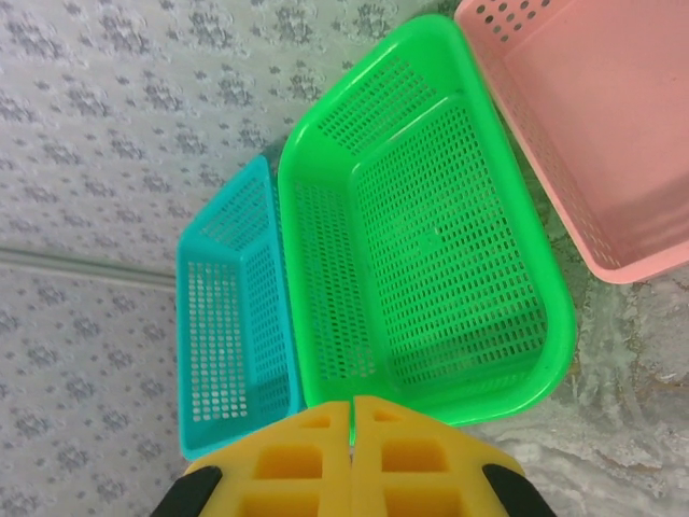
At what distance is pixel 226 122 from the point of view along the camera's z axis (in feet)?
1.835

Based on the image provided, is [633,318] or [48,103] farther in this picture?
[48,103]

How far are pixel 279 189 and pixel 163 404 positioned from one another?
589 millimetres

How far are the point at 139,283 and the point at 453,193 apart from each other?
2.419 feet

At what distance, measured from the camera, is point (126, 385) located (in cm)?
82.2

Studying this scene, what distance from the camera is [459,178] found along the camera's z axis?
0.447 meters

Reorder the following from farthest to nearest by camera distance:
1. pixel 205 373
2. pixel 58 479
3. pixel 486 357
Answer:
pixel 58 479, pixel 205 373, pixel 486 357

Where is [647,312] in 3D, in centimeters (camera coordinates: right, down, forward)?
(22.7, 4.0, 31.3)

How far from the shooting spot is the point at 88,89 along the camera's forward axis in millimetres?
482

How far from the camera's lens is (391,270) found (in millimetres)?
489

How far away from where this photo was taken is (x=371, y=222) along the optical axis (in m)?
0.528

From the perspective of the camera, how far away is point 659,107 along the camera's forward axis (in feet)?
1.079

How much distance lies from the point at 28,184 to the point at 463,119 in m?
0.621

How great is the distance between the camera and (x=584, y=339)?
0.340 m

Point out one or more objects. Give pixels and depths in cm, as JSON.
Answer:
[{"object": "pink basket", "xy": [532, 140], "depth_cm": 33.4}]

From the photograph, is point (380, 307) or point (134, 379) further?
point (134, 379)

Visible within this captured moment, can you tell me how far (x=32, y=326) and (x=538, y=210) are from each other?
2.769ft

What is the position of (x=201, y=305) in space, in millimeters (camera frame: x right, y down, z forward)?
(-228, 73, 665)
